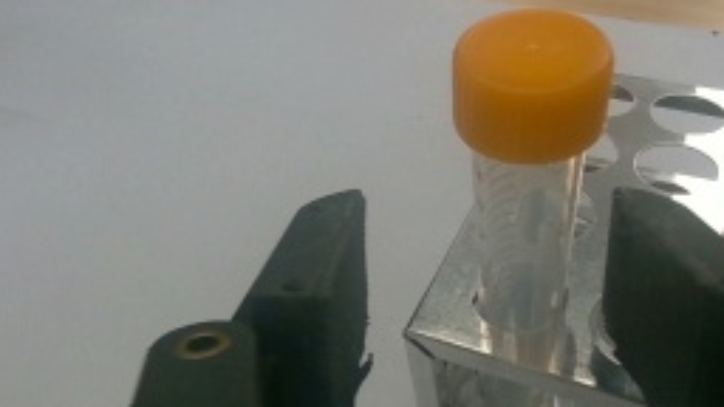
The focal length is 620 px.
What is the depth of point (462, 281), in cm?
12.4
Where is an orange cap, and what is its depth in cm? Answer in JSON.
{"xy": [533, 57], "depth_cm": 8.0}
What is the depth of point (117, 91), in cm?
32.1
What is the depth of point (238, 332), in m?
0.073
